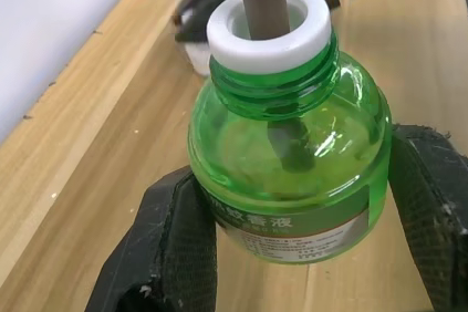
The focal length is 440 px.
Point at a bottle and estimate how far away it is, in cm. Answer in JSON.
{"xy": [289, 142], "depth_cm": 8.0}
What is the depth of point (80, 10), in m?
0.320
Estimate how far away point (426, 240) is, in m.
0.076
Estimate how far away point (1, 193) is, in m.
0.205
